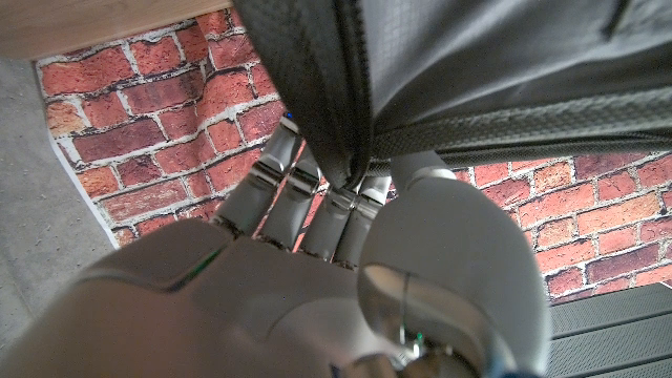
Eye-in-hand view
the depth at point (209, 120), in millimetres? Its depth is about 498 millimetres.
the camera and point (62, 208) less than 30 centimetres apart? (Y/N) N
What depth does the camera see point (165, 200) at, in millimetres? About 594 millimetres from the camera.
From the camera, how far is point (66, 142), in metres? 0.509 metres.
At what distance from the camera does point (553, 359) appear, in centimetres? Its depth is about 122.3 centimetres.
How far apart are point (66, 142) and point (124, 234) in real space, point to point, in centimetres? That's roughly 21.9 centimetres.
